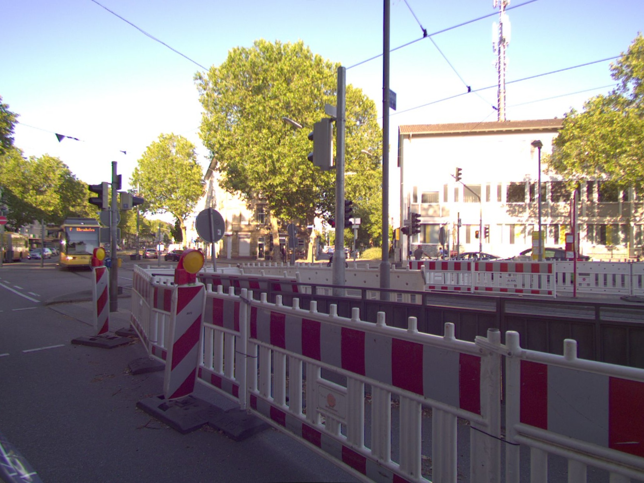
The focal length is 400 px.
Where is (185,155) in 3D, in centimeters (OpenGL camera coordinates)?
(-2119, 1289, -6182)

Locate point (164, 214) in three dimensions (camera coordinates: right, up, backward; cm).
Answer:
(-2530, 420, -6391)

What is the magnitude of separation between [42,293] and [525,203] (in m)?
36.6

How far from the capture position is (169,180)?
56.5m

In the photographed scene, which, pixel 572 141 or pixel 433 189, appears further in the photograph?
pixel 433 189

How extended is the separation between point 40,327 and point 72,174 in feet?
249

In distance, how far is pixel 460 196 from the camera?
37427 millimetres

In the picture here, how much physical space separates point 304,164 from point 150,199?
99.2ft

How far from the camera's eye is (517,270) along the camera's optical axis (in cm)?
1125

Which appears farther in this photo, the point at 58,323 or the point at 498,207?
the point at 498,207

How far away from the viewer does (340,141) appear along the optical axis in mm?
4844

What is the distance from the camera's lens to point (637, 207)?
115 feet

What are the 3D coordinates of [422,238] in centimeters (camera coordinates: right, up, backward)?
(961, 23, -3852)

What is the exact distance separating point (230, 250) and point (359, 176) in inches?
835

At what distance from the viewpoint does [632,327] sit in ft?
25.2

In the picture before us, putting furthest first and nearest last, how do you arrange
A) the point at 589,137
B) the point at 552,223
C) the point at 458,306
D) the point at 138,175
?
the point at 138,175 → the point at 552,223 → the point at 589,137 → the point at 458,306

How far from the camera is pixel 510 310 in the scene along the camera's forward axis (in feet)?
31.9

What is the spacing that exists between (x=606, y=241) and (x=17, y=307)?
4175 cm

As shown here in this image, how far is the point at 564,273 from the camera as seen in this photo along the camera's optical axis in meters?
12.2

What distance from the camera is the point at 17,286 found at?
14.7 meters

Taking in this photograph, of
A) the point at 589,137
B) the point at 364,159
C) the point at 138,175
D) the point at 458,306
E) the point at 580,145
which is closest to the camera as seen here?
the point at 458,306

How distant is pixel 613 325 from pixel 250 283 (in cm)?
712

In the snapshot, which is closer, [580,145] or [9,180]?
[580,145]
